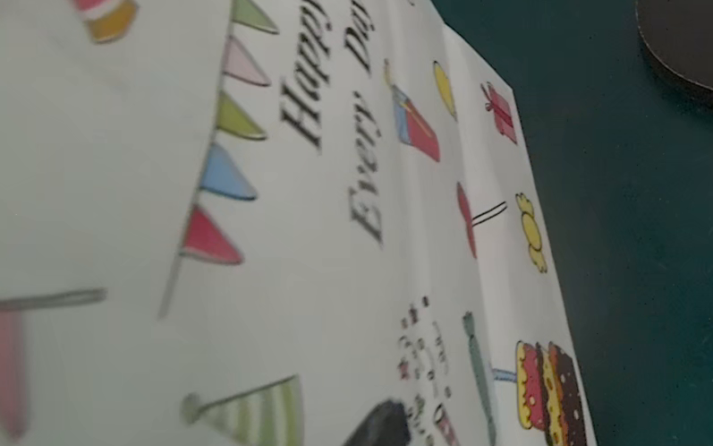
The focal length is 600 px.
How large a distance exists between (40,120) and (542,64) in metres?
0.302

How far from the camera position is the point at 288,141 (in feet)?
0.538

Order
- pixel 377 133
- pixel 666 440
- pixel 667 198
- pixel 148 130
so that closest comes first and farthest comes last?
pixel 148 130 < pixel 377 133 < pixel 666 440 < pixel 667 198

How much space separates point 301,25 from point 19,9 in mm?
78

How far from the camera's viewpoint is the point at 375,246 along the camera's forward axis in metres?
0.183

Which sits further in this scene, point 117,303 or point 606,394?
point 606,394

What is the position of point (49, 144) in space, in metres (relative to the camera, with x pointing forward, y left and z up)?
(0.116, 0.045, 0.013)

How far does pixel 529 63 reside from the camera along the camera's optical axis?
0.366 m

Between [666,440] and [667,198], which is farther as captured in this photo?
[667,198]

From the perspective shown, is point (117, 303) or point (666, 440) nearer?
point (117, 303)

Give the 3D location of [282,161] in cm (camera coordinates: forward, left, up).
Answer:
(16.1, 1.6, 1.5)

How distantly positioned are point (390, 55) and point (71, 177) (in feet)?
0.434

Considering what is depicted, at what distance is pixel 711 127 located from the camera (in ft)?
0.970

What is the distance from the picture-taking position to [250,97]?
0.515 ft

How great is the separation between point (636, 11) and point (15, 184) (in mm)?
319

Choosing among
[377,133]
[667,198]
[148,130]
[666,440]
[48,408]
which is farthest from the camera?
[667,198]

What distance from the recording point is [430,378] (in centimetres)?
18.9

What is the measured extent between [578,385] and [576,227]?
0.249ft

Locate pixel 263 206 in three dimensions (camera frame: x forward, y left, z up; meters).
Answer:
(0.151, 0.018, 0.004)

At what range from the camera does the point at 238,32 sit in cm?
15.9

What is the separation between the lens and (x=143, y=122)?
13.1 cm

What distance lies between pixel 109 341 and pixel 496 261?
164 mm

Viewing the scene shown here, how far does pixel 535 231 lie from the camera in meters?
0.307
